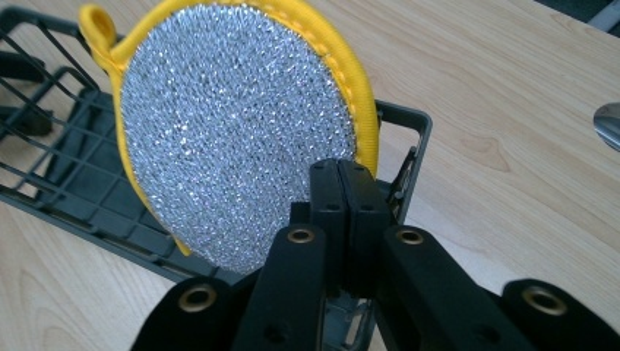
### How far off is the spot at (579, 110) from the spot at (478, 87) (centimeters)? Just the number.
7.3

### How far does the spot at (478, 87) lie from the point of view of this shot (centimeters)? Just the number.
25.2

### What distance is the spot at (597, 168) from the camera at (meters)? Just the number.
0.215

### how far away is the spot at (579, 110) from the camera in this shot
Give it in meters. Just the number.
0.237

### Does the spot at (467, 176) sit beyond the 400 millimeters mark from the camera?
nope

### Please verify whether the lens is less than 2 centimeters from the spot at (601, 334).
nope

